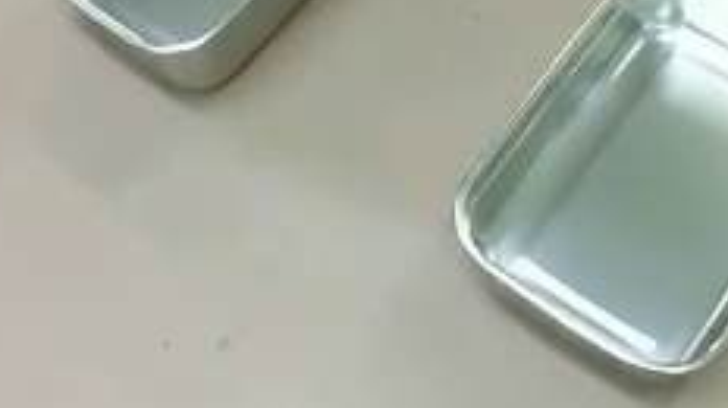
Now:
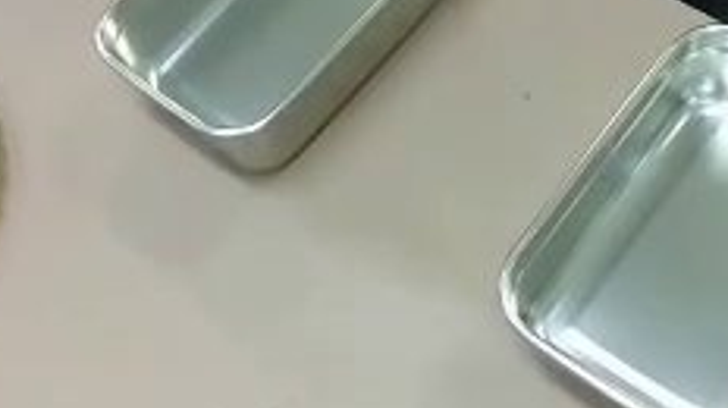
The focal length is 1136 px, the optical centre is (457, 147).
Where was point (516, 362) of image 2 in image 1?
[468, 290]
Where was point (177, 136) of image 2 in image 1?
[109, 53]
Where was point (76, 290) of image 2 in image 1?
[5, 215]
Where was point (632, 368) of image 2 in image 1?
[586, 300]
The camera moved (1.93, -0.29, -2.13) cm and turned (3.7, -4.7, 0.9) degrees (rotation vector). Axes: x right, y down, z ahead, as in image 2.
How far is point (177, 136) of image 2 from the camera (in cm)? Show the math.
Match in image 1: (109, 53)
Lens distortion: too large to triangulate
Depth ~ 61.0 cm
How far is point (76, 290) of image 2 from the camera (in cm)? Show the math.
Match in image 1: (5, 215)
Lens distortion: too large to triangulate
Depth ~ 57.1 cm
